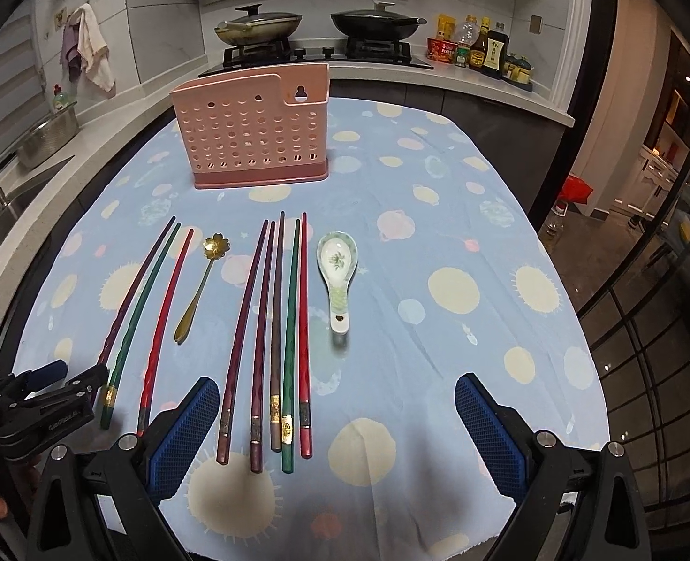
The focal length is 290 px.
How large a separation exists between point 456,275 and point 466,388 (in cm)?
18.7

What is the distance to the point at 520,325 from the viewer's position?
237 millimetres

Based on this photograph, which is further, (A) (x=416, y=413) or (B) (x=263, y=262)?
(B) (x=263, y=262)

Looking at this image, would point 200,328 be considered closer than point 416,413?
No

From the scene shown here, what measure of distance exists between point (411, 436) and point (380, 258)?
163 millimetres

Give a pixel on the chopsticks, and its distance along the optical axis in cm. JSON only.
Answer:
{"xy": [290, 340], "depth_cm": 21.9}

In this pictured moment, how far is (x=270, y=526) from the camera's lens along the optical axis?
13.1cm

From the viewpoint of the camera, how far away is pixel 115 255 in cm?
27.1

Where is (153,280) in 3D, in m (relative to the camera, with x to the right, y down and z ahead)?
(-0.195, -0.003, 0.252)

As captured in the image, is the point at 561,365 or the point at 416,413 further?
the point at 561,365

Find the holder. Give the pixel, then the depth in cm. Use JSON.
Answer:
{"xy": [253, 133], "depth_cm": 29.7}

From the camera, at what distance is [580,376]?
0.664 ft

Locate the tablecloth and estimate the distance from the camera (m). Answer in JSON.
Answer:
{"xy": [454, 208], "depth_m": 0.336}

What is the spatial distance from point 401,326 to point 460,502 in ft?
0.483

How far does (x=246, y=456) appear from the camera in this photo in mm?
162

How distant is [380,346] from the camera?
0.220 metres

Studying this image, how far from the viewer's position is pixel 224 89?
0.247 meters

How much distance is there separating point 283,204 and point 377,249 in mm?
125

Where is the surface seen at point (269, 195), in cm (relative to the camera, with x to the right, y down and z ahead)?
(-9.2, -10.4, 33.6)

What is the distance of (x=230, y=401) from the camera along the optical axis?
184mm
